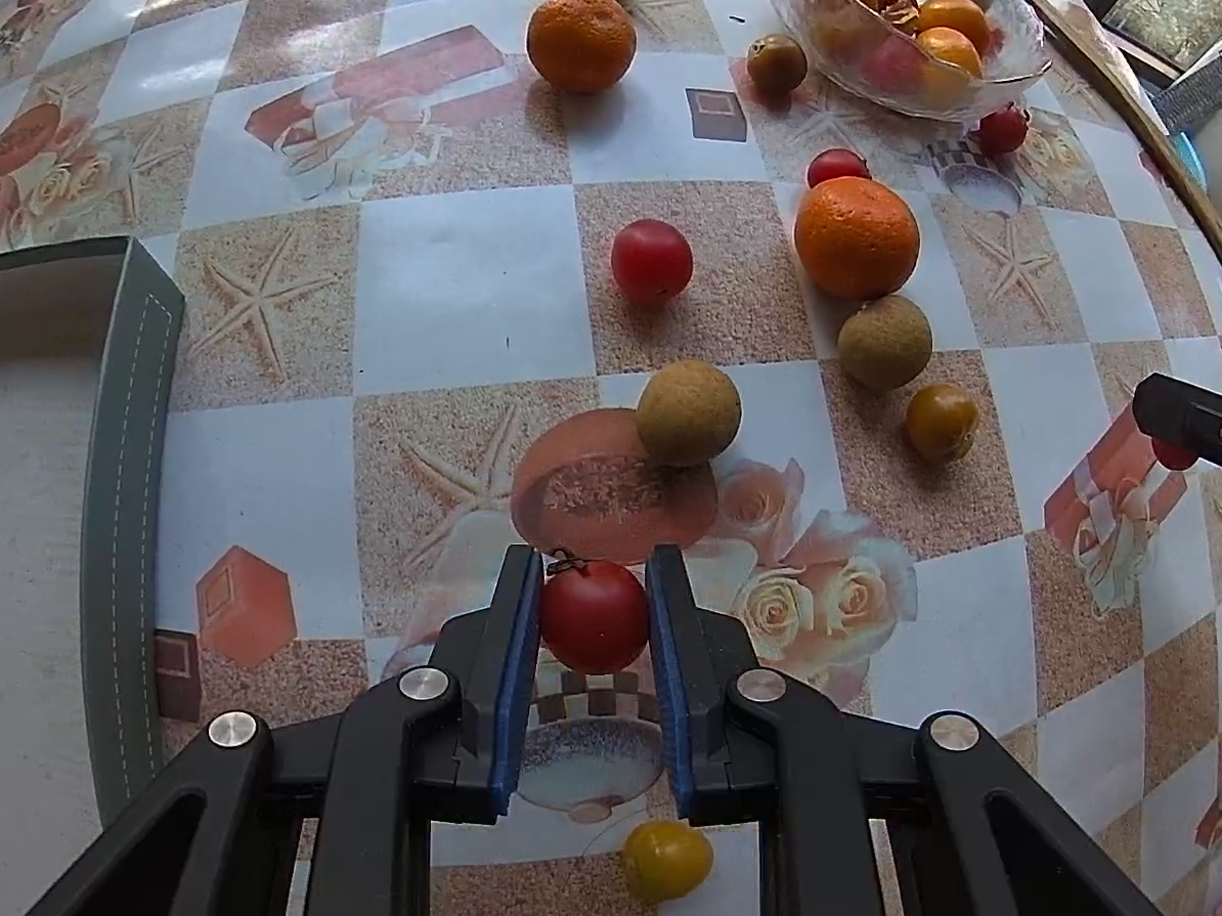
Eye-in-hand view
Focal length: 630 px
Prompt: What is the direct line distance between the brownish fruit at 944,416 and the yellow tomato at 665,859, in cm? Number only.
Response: 13.6

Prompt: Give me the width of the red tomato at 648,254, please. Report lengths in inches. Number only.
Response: 0.9

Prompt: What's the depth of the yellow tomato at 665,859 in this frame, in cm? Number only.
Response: 11.9

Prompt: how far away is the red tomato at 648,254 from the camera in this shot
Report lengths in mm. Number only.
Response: 162

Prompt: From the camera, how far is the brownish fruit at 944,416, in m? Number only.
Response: 0.157

